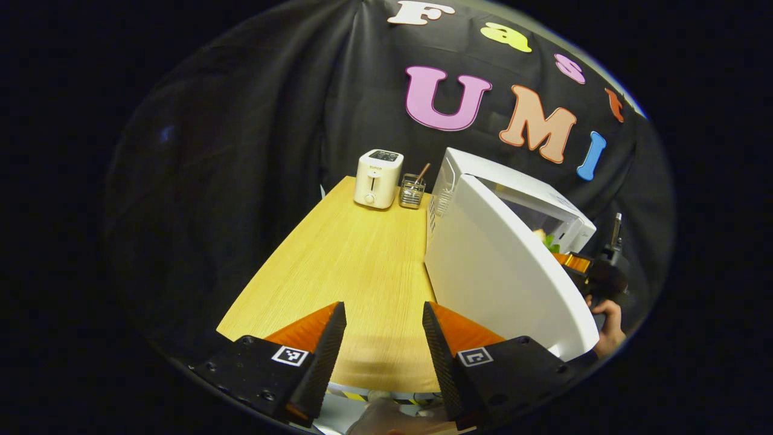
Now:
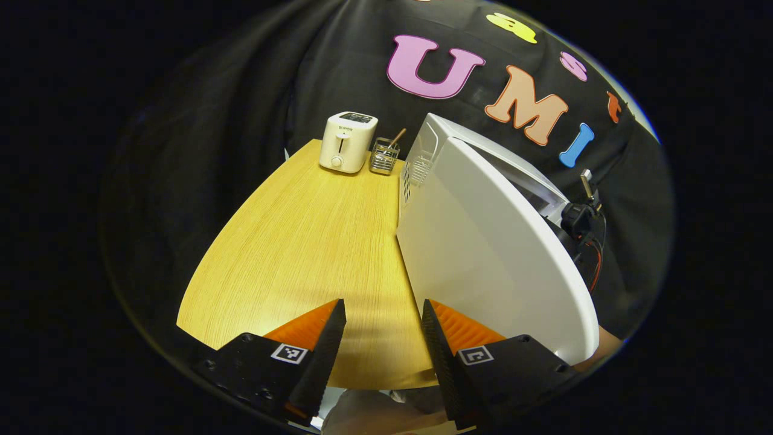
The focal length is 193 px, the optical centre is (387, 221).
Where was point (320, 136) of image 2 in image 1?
[353, 174]
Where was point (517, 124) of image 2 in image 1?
[531, 146]
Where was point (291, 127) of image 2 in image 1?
[325, 163]
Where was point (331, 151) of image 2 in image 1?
[364, 189]
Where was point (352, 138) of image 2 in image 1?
[382, 176]
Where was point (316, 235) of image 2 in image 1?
[354, 262]
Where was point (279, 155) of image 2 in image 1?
[316, 190]
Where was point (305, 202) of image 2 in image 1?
[344, 234]
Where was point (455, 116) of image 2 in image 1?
[472, 146]
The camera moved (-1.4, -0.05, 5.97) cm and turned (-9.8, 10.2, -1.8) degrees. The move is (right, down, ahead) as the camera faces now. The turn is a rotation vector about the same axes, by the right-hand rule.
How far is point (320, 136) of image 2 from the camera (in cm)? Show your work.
Same point in image 1: (353, 174)
Lens distortion: too large to triangulate
Depth ≈ 66.1 cm
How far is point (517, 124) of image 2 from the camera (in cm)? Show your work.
Same point in image 1: (531, 146)
Lens distortion: too large to triangulate
Depth ≈ 53.3 cm
